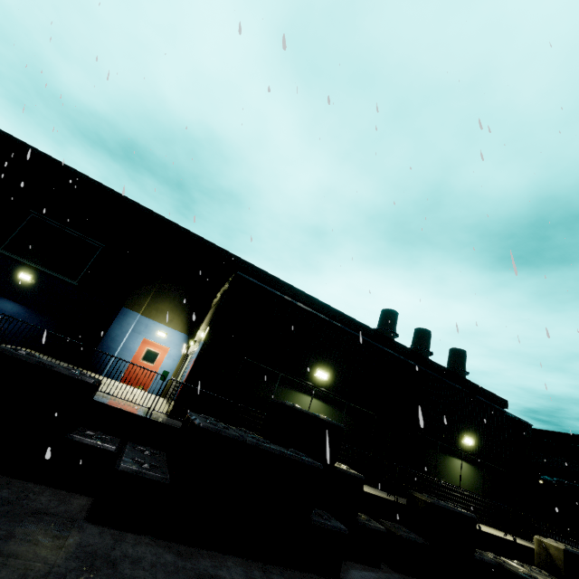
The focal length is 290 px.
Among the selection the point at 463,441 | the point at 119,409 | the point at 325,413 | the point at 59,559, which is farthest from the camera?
the point at 463,441

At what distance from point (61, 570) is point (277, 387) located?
7.24 m

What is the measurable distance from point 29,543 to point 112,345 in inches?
507

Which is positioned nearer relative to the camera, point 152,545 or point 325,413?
point 152,545

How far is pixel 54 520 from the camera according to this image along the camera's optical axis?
430 cm

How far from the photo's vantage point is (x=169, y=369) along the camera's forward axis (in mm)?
16078

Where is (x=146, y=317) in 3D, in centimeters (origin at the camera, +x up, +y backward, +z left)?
(-155, -1627, 806)

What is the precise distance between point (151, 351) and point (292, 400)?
963 cm

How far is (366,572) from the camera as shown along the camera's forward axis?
6762mm

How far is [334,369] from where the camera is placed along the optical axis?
37.0ft

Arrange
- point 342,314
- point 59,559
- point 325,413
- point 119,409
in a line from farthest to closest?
1. point 342,314
2. point 325,413
3. point 119,409
4. point 59,559

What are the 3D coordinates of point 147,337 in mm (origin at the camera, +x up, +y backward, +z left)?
(-2678, -16016, 7883)

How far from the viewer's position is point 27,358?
18.2ft

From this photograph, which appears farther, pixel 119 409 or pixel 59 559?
pixel 119 409

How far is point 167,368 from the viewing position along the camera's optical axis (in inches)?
632

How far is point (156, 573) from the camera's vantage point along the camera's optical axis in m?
4.00

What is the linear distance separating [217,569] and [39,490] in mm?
3301

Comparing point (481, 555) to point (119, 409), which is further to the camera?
point (481, 555)

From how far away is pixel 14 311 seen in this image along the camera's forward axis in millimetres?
14195

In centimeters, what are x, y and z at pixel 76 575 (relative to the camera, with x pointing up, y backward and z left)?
(-339, -342, 252)

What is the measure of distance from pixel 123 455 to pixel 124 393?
5455mm

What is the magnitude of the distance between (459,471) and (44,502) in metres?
14.6

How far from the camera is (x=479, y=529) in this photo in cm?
1010
